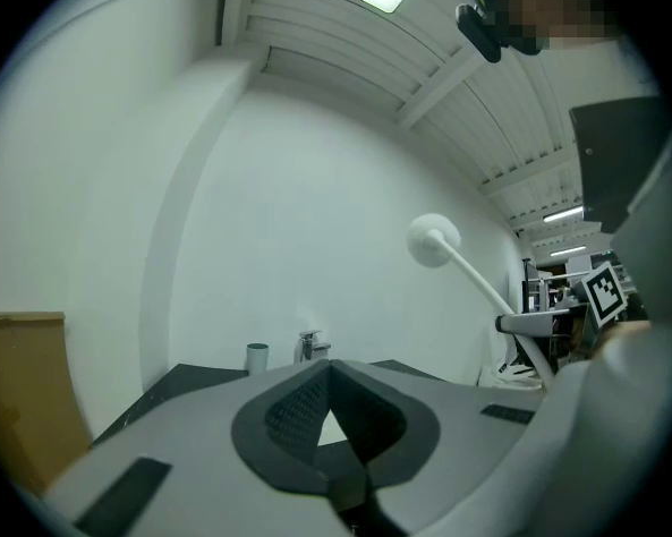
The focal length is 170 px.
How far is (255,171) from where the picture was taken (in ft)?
2.534

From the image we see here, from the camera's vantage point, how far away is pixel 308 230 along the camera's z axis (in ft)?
2.822

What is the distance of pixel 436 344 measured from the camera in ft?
3.943

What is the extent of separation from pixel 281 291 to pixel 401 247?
0.849 meters

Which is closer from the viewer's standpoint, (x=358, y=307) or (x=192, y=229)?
(x=192, y=229)

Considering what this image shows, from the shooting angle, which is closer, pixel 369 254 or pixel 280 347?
pixel 280 347

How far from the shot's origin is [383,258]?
1060mm

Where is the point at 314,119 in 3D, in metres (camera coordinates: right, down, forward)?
(-0.143, -1.072, 1.009)

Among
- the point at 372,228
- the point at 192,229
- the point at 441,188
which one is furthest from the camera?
the point at 441,188

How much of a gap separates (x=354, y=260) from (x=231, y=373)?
32.48 inches

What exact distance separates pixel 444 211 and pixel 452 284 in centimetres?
74.8

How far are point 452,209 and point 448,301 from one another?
1052 millimetres

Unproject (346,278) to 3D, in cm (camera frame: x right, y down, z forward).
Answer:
(5.5, 5.2, 91.9)

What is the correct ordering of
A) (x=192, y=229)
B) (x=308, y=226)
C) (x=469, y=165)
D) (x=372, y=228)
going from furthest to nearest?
(x=469, y=165) → (x=372, y=228) → (x=308, y=226) → (x=192, y=229)

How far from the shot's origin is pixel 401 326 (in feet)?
3.444

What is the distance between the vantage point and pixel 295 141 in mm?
909

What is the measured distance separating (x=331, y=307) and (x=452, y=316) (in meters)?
1.206

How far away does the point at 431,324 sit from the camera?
3.913 ft

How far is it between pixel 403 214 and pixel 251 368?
1.359m

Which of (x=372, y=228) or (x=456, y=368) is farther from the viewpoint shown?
(x=456, y=368)

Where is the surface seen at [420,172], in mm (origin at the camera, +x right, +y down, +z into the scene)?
(834, -943, 1479)

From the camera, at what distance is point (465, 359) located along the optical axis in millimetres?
1416

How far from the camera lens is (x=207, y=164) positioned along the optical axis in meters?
0.661
